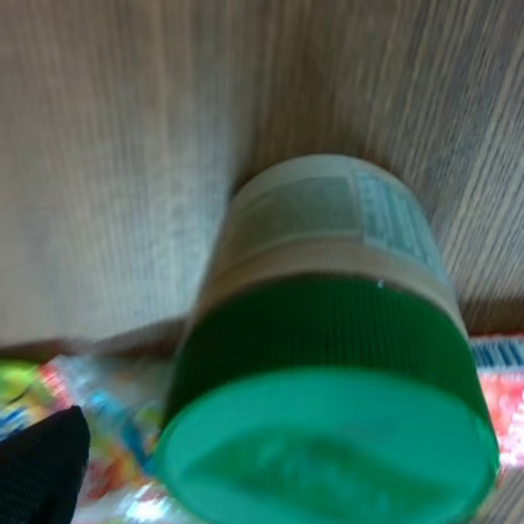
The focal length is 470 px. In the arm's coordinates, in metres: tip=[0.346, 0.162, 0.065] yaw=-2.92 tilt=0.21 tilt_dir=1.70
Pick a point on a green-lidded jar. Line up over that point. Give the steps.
Green-lidded jar: pixel (326, 419)
Where the gripper would land: (313, 433)
Gap right in the image ≈ 0.002 m
Gap up in the image ≈ 0.017 m
Image right, in the arm's axes = (cos(yaw), sin(yaw)) = (cos(-2.92), sin(-2.92)) = (-0.976, -0.220)
Image up, in the arm's axes = (-sin(yaw), cos(yaw)) = (0.220, -0.976)
Move = gap right · image right + gap up · image up = 0.002 · (-0.976, -0.220) + 0.017 · (0.220, -0.976) = (0.002, -0.017) m
Goal = tip + move = (0.346, 0.162) + (0.002, -0.017) = (0.348, 0.145) m
Length of the move = √(0.002² + (-0.017)²) = 0.017 m
Already lined up (within 0.02 m)? 0.017 < 0.02, so yes
